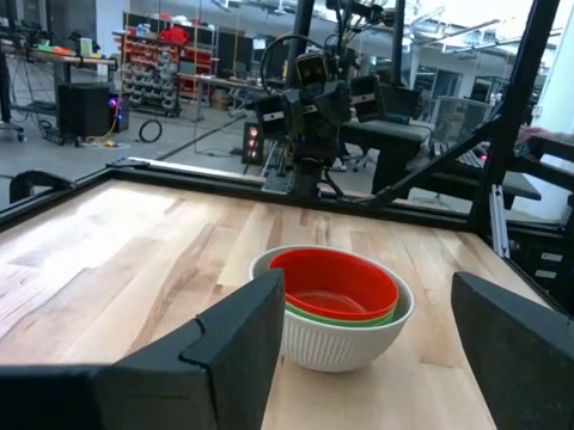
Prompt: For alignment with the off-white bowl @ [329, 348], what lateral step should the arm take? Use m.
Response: 0.014m left

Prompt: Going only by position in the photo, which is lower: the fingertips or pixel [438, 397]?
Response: pixel [438, 397]

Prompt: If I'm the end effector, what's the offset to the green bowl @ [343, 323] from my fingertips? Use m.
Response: 0.003m left, 0.117m down, 0.152m forward

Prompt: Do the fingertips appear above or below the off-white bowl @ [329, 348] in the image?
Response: above

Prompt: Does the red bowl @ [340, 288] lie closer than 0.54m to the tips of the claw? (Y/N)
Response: Y

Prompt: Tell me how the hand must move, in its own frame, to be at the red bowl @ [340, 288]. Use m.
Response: 0.005m left, 0.142m down, 0.248m forward

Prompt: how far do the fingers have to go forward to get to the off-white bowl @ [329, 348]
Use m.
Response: 0.139m

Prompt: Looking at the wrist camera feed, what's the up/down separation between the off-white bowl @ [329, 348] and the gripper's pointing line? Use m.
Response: 0.130m down

